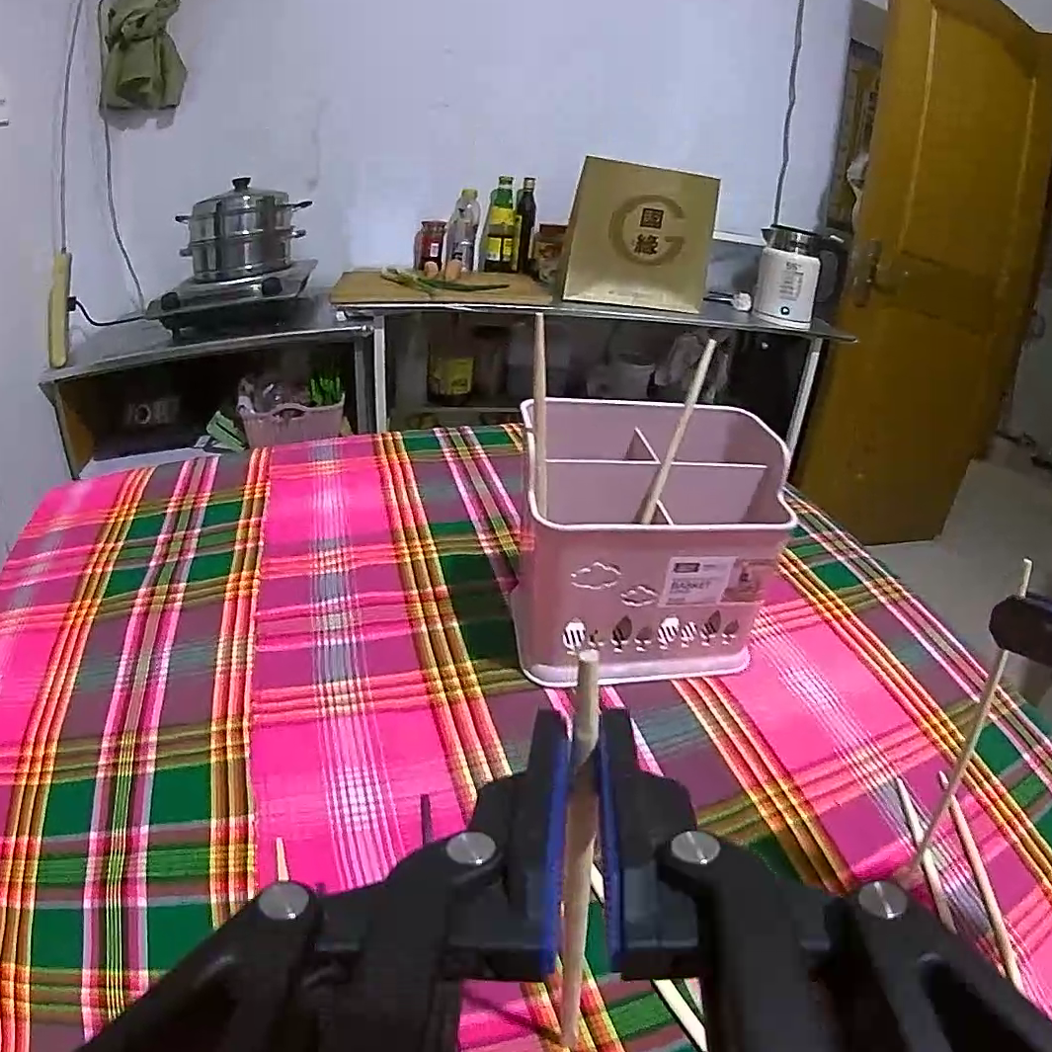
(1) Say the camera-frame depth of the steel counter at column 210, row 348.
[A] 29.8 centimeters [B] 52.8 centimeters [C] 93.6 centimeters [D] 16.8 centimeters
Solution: [C]
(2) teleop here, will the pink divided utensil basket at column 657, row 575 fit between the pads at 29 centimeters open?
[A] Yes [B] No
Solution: [A]
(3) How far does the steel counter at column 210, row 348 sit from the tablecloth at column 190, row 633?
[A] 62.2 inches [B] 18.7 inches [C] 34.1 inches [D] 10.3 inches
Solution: [C]
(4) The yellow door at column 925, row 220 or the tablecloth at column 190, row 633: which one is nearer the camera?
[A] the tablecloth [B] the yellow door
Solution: [A]
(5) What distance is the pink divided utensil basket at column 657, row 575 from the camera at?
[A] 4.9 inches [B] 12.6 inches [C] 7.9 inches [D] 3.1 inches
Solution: [B]
